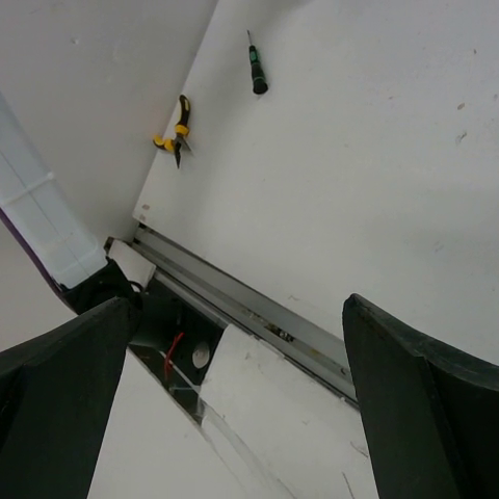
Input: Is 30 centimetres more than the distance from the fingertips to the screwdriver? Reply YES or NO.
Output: NO
